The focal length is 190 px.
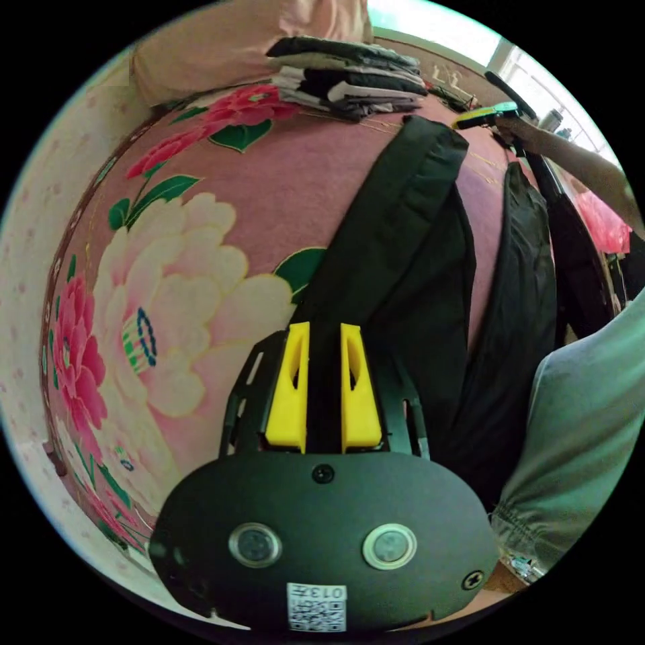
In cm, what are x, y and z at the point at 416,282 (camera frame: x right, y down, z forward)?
(12.4, -6.2, 23.6)

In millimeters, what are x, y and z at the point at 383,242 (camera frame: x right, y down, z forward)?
(81, -119, 242)

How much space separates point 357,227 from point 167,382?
385 millimetres

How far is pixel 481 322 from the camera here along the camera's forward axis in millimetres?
238

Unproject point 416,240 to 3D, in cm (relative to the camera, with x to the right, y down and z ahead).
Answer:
(13.3, -12.7, 23.9)

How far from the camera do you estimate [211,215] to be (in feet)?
0.852

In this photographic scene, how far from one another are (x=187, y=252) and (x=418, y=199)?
1.294 ft

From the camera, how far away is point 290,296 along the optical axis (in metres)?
0.245

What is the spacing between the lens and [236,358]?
0.781 feet

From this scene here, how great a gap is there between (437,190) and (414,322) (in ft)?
0.805

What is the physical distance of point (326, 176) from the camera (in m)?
0.266

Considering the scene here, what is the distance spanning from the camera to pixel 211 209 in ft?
0.856

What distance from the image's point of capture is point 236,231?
256mm

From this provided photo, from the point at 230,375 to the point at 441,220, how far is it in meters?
0.397

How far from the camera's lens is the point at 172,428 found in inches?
9.01

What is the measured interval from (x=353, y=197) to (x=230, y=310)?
10.14 inches

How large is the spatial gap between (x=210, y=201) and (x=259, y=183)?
0.097 meters

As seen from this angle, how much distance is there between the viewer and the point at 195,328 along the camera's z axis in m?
0.242
